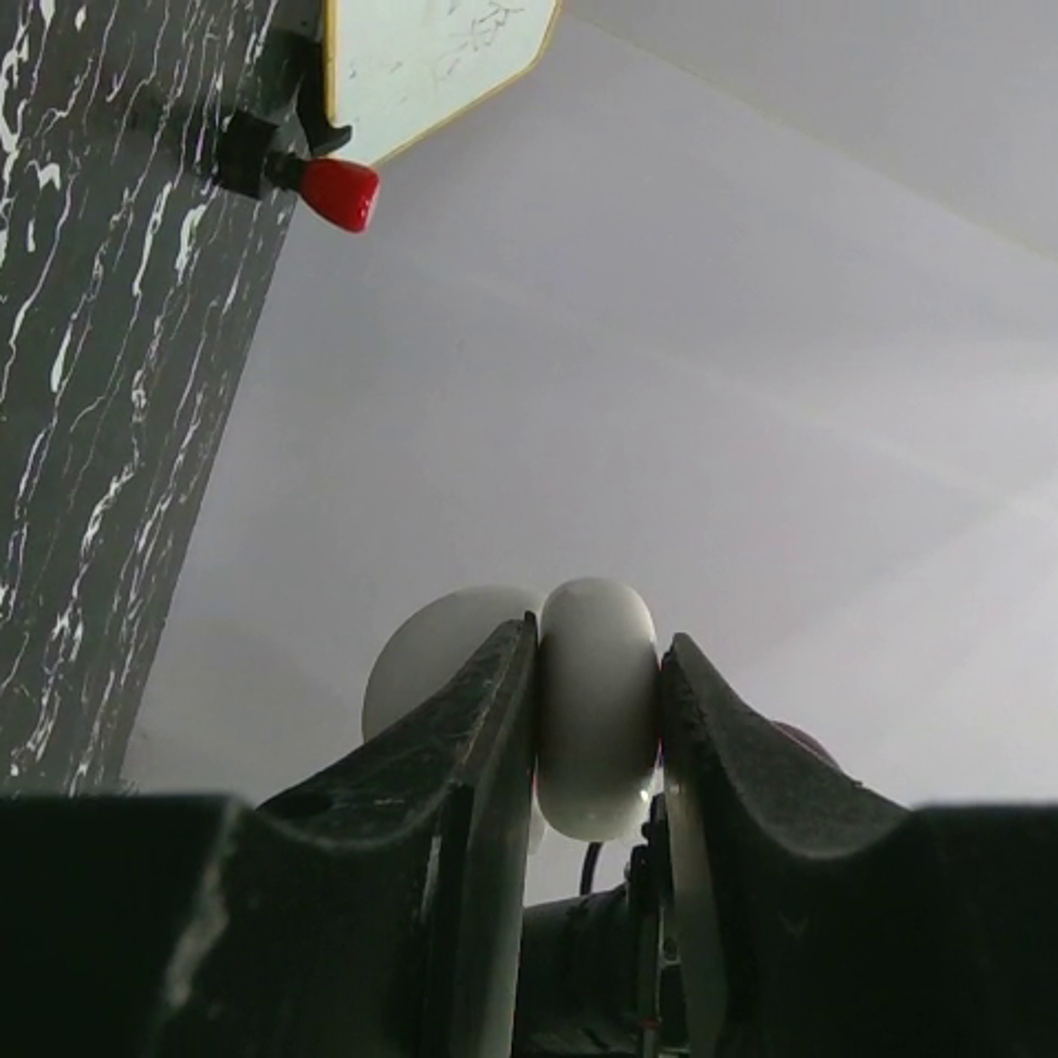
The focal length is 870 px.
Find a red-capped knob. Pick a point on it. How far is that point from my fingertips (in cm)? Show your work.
Where the fingertips would meet: pixel (596, 644), depth ≈ 14.9 cm
Red-capped knob: pixel (338, 188), depth ≈ 45.1 cm
Ahead = object depth - fingertip depth = 45.1 - 14.9 = 30.2 cm
Right of the fingertips ≈ -13.9 cm
Down from the fingertips ≈ -20.0 cm
Distance = sqrt(ahead^2 + right^2 + down^2) = sqrt(30.2^2 + (-13.9)^2 + (-20.0)^2) = 38.8 cm
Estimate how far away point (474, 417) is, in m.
0.738
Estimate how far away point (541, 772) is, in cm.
13.5
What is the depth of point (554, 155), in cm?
73.2
